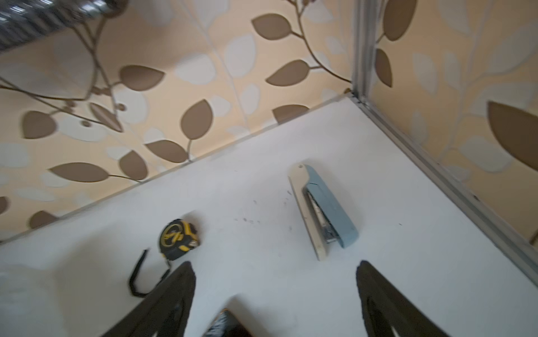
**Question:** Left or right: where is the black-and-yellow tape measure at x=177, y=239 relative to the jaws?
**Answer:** left

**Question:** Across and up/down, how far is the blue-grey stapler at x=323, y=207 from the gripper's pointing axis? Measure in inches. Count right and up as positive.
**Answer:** 3, -4

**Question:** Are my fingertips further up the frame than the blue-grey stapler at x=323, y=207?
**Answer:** no

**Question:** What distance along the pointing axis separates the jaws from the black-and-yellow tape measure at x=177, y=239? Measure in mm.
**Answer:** 186

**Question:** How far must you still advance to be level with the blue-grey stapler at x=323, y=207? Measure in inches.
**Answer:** 7

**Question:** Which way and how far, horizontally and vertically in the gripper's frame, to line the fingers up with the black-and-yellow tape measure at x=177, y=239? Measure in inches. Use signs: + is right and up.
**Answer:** -7, -7

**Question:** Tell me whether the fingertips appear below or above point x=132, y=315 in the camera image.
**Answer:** above

